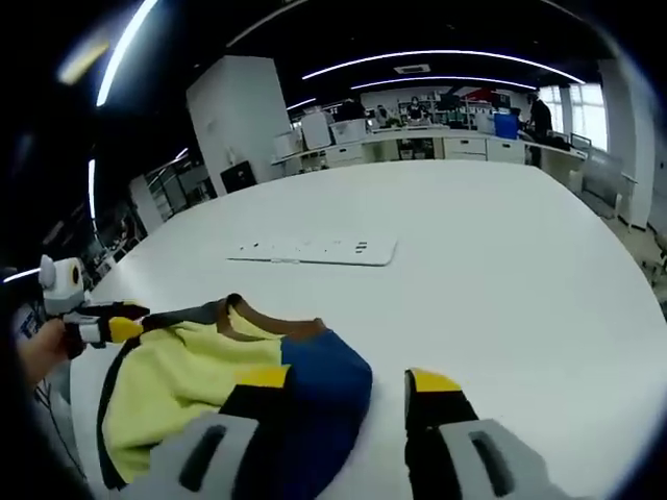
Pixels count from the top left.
(1) Looking at this photo, is the surface at (317, 374) farther from the camera than the surface at (374, 150)? (Y/N)
Solution: N
(2) Looking at this photo, is the surface at (453, 371) farther from the camera than the surface at (490, 261)? (Y/N)
Solution: N
(3) Looking at this photo, is the surface at (492, 323) farther from the camera than the surface at (224, 215)? (Y/N)
Solution: N
(4) Between the surface at (212, 126) and the surface at (224, 215), what's the distance in cm?
Solution: around 243.6 cm
(5) What's the range from the camera to the surface at (212, 126) in cm?
Solution: around 199.6 cm
(6) Find the real distance, not the image one, between the surface at (374, 150) and the surface at (492, 323). Use cm.
Solution: around 239.4 cm
